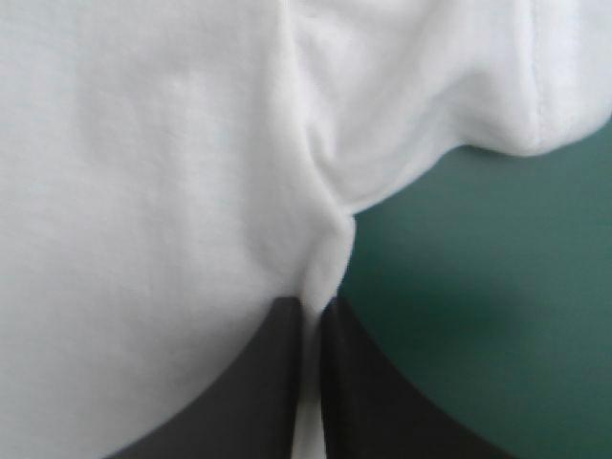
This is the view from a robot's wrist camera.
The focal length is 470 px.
If I'm looking through this camera, how far away is pixel x=495, y=275? (in millimetres) No need to be exact. Just the number. 114
Along the viewing direction, how far away is the T-shirt at x=144, y=191? (in millimetres) No need to be exact. Just the number. 111
Tell me how far into the scene pixel x=510, y=444 sits, measured from the camera. (in millimetres) No need to be exact. Just the number. 119
What's the front-to-back distance from pixel x=251, y=416 to pixel x=138, y=157, relative to the camera? (in millimetres) No need to be exact. Just the number. 41
From the camera, how far is pixel x=146, y=274? (in millimetres) No need to be exact. Just the number. 114
distance from camera to pixel x=363, y=77? (in millimetres) No need to be exact. Just the number. 107
How far does pixel x=329, y=271 lie from the point of view of this shot? (in millimetres) No need to be exact. Just the number. 112
